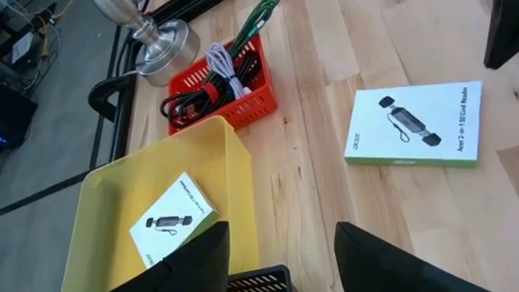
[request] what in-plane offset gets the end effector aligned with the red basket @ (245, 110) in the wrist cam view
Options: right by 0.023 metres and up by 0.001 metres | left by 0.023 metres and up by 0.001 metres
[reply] left by 0.023 metres and up by 0.001 metres
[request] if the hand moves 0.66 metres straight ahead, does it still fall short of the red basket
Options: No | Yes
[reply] No
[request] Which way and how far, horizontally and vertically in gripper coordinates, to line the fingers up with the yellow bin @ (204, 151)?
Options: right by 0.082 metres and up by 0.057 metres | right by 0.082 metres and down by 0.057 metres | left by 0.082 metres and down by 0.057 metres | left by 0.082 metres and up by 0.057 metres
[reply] left by 0.082 metres and down by 0.057 metres
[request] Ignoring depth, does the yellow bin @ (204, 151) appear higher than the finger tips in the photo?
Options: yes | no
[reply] yes
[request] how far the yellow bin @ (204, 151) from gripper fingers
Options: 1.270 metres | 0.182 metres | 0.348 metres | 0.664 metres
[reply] 0.348 metres
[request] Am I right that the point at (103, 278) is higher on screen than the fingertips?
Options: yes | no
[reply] no
